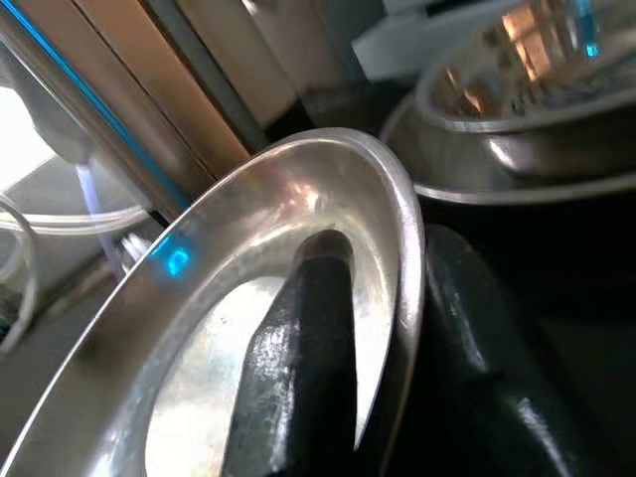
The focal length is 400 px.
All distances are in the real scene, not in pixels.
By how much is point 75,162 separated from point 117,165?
9.8 cm

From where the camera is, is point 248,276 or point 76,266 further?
point 76,266

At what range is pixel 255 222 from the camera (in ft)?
0.64

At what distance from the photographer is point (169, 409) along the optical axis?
0.557 ft

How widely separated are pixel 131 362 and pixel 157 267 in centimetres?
4.8

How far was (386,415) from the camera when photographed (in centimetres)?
6.2

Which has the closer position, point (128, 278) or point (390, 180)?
point (390, 180)

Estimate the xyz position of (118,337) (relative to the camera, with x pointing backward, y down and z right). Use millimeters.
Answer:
(-200, 53, -98)

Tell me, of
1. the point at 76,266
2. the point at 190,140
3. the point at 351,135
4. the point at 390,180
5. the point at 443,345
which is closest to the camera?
the point at 443,345

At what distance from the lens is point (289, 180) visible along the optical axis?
6.80 inches

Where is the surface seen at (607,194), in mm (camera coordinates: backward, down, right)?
(-118, -11, 88)

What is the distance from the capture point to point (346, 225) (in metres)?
0.15

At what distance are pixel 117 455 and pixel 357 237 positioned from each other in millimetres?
139

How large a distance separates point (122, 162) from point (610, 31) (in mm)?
293

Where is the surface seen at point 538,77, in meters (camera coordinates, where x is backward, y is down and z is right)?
(-0.190, -0.075, 0.108)

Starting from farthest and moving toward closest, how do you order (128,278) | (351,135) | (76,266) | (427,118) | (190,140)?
1. (76,266)
2. (190,140)
3. (128,278)
4. (427,118)
5. (351,135)

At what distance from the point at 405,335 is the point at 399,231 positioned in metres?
0.03

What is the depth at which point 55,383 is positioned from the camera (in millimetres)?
181

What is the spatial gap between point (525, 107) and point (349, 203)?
0.362 ft

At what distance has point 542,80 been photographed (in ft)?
0.62

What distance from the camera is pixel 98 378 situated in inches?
7.49

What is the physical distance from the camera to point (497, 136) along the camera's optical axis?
15.0 cm

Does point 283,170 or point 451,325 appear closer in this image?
point 451,325
